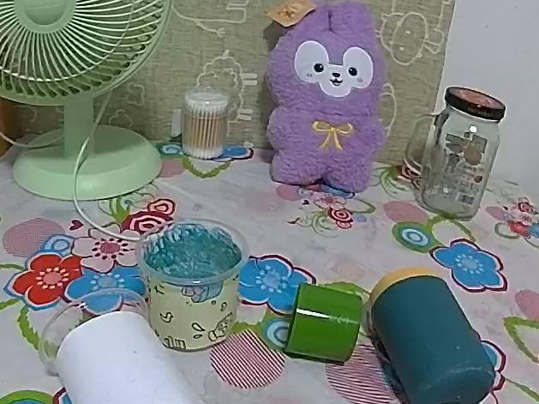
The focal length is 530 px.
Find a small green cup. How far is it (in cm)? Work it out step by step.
Location: (324, 323)
Edges: (318, 359), (333, 288)
Size in pixels = √((333 - 318)² + (359 - 288)²) = 73 px
Actual size ≈ 5.1 cm
Depth = focal length · actual size / size in pixels = 530 · 5.1 / 73 = 37.0 cm
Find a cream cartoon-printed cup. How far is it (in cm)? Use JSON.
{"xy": [192, 284], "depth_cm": 33.3}
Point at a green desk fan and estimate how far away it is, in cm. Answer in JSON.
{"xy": [55, 35], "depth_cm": 41.8}
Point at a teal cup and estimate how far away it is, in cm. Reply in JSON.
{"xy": [433, 345], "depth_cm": 32.5}
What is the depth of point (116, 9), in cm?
41.7
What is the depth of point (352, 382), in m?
0.359
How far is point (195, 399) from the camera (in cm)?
28.1
